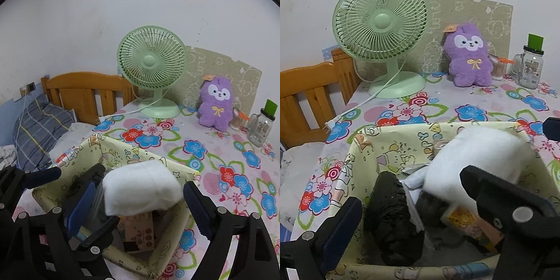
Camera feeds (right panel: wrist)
[request] What's the distance to the green desk fan seen at 381,25 from the camera position?
(a) 307 millimetres
(b) 30 millimetres
(c) 141 millimetres
(d) 65 millimetres
[reply] a
[request] Guess how far pixel 493,82 is from the lens.
(a) 804 millimetres
(b) 532 millimetres
[reply] b
[request] How far is it from the pink printed packet seen at 471,225 over to the purple plush toy seen at 469,57?
(a) 220 millimetres
(b) 459 millimetres
[reply] b
